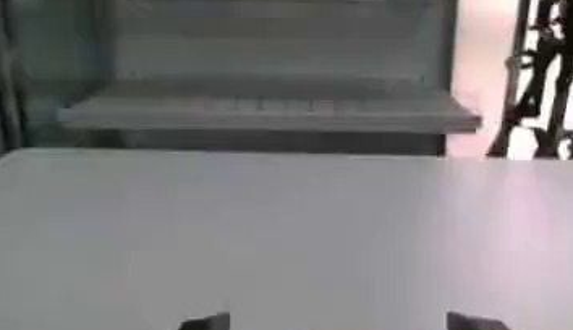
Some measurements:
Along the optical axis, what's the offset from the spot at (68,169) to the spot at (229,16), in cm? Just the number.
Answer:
80
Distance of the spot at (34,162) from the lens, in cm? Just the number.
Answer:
63
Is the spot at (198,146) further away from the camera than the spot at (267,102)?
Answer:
yep
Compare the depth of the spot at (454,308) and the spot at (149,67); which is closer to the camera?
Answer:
spot at (454,308)
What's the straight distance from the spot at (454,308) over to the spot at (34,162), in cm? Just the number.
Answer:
50
